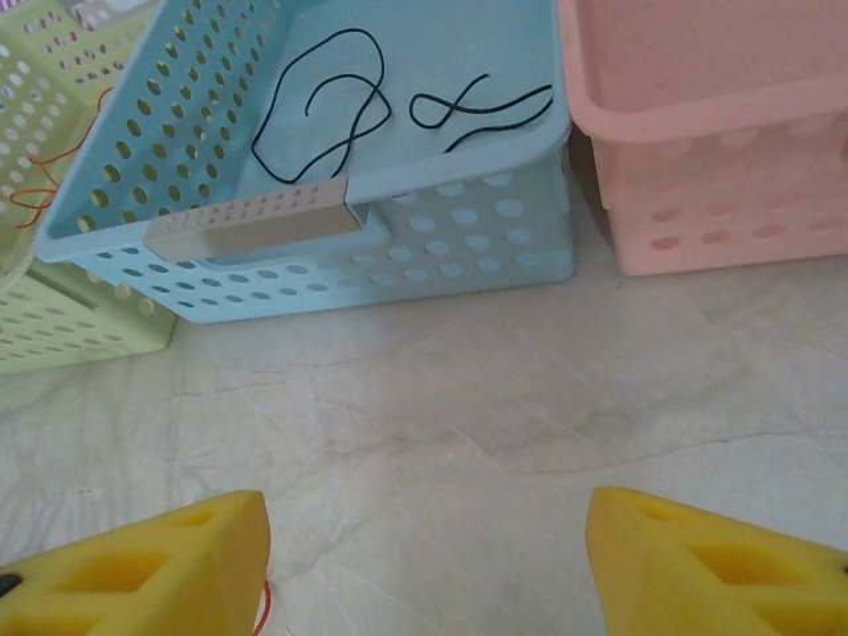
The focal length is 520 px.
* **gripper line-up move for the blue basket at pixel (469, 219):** 1.5 cm to the right, then 2.8 cm up
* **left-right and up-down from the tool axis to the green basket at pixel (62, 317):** 16.5 cm to the left, then 3.1 cm down
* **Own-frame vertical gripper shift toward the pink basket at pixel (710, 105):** up
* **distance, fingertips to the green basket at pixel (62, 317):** 22.2 cm
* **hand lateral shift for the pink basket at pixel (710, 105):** 6.4 cm to the right
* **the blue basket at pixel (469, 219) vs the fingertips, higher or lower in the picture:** higher
